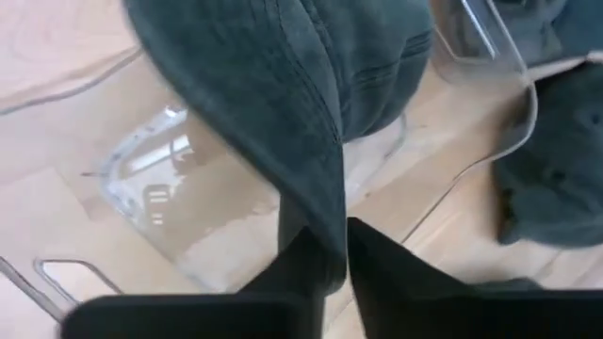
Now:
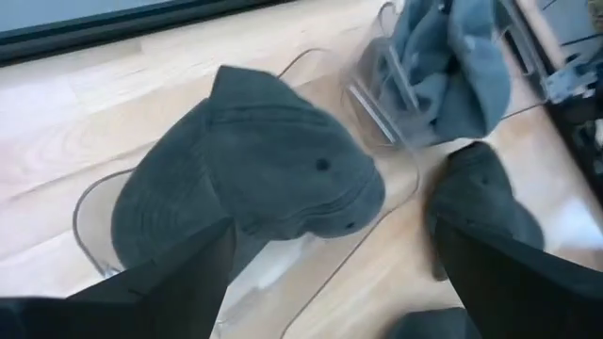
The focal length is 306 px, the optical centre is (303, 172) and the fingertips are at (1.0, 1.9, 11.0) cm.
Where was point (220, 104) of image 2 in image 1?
out of view
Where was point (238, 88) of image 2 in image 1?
out of view
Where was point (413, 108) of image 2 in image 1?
[532, 1]
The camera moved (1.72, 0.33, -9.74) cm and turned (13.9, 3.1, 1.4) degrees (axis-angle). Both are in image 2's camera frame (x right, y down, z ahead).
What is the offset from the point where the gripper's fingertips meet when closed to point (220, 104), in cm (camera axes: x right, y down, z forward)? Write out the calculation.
Same point in image 1: out of view, so can't triangulate
Estimated depth ≈ 23.5 cm
Right of the camera = (x - centre x) * depth / focal length = (220 - 303) * 23.5 / 306 = -6.4 cm
Down from the camera = (y - centre y) * depth / focal length = (104 - 172) * 23.5 / 306 = -5.2 cm
Offset = (right, down, depth) - fingertips = (-6.4, -5.2, 23.5) - (1.0, 1.9, 11.0) = (-7.4, -7.1, 12.5) cm
Would the fingertips close on that exact spot? no
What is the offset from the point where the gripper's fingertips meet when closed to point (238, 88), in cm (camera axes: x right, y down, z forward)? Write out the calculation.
Same point in image 1: out of view, so can't triangulate
Estimated depth ≈ 24.0 cm
Right of the camera = (x - centre x) * depth / focal length = (238 - 303) * 24.0 / 306 = -5.1 cm
Down from the camera = (y - centre y) * depth / focal length = (88 - 172) * 24.0 / 306 = -6.6 cm
Offset = (right, down, depth) - fingertips = (-5.1, -6.6, 24.0) - (1.0, 1.9, 11.0) = (-6.1, -8.5, 13.0) cm
Would the fingertips close on that exact spot? no
